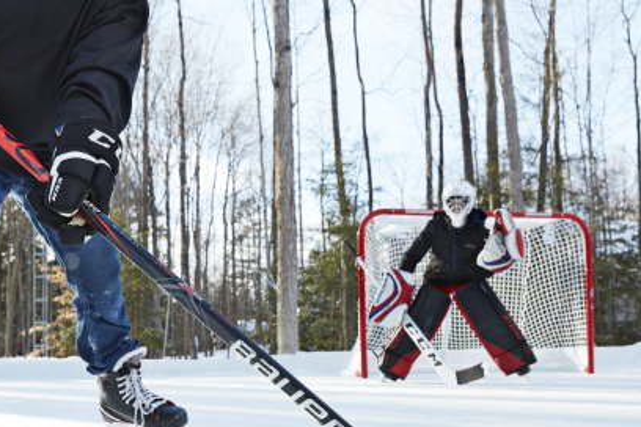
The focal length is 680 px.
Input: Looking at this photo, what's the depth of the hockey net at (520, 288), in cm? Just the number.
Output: 505.2
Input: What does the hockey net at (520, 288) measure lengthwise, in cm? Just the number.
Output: 167.7
